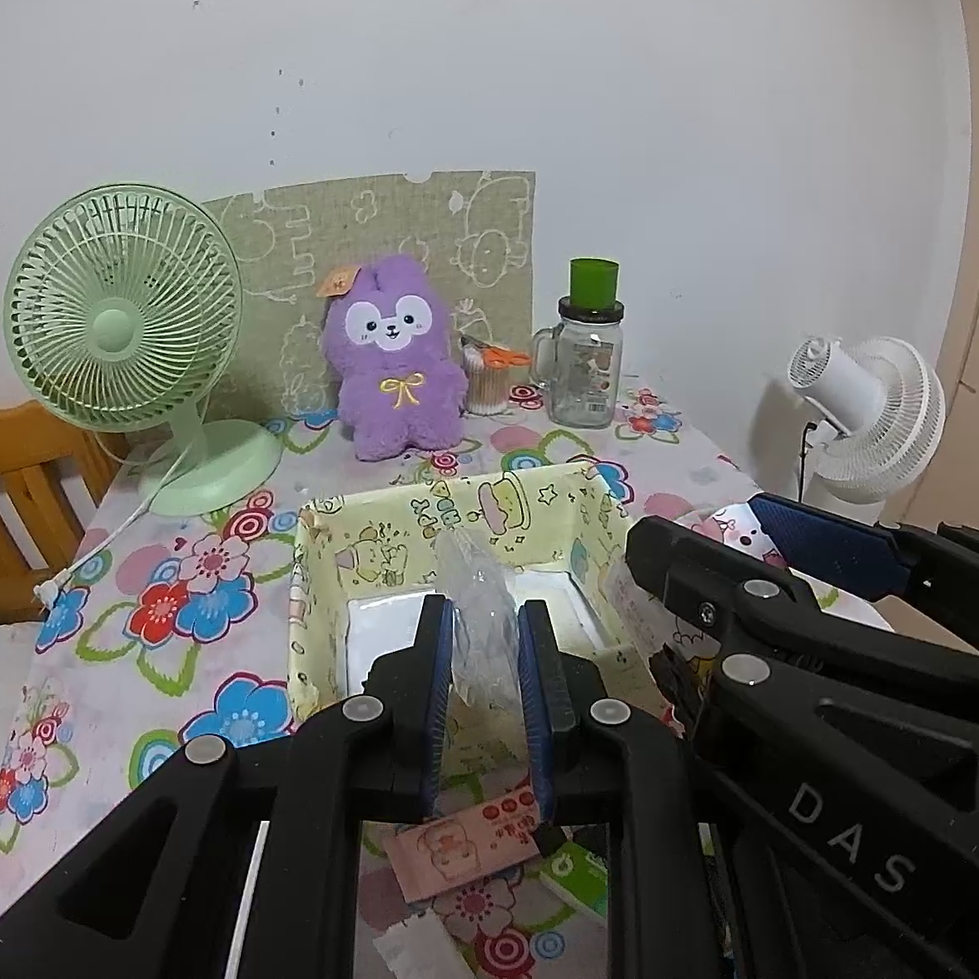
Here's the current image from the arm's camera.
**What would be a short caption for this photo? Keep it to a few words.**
Gripper working at a flowery table

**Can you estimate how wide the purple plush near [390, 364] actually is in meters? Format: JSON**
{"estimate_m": 0.137}

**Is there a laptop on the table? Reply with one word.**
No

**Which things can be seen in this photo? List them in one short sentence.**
There are two fans, a purple plush toy, a glass jar, a patterned box, some small packets and black gripper arms.

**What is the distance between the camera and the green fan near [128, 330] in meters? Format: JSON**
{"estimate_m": 0.311}

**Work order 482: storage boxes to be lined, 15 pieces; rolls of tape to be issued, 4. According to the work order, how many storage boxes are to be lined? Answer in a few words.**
15 pieces

